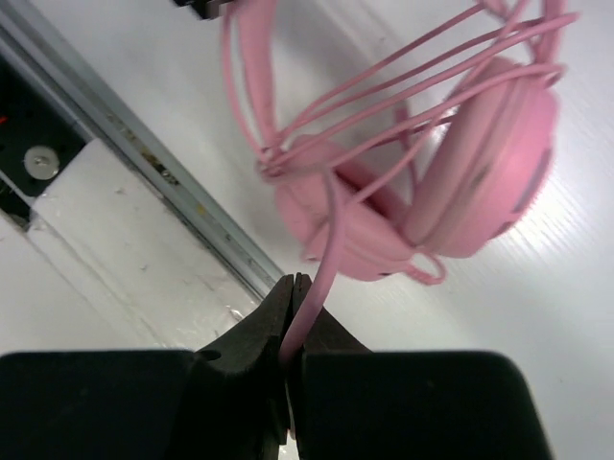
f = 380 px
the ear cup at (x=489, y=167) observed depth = 19.3 cm
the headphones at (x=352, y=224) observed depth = 22.7 cm
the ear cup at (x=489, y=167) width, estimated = 5.6 cm
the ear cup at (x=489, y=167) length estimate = 10.3 cm
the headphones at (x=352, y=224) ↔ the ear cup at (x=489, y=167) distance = 8.0 cm
